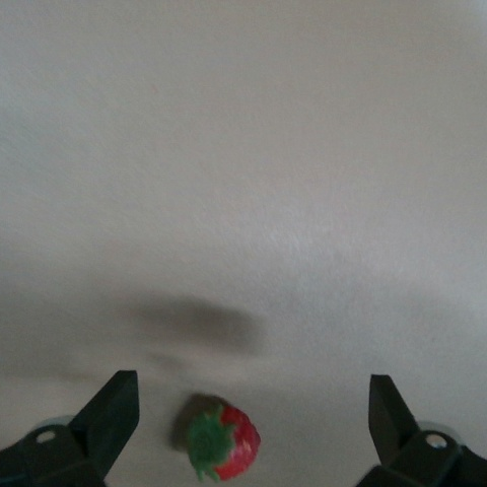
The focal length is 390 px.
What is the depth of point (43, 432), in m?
0.10
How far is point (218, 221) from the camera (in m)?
0.18
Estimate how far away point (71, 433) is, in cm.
10.7
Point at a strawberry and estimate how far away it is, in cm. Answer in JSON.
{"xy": [222, 436], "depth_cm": 17.7}
